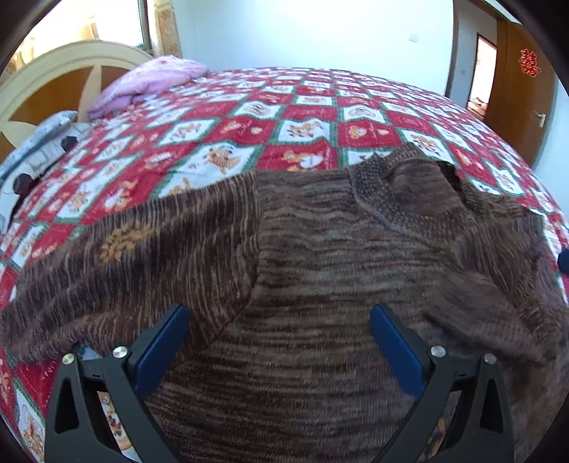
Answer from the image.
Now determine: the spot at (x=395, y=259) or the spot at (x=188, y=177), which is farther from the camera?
The spot at (x=188, y=177).
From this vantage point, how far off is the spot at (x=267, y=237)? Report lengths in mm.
136 millimeters.
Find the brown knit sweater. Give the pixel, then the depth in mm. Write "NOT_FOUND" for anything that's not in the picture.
(x=320, y=271), 127 millimeters
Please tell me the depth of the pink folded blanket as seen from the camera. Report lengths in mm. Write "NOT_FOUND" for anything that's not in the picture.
623 millimeters.
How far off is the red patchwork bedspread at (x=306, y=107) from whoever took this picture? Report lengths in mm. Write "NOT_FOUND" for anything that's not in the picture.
351 millimeters.
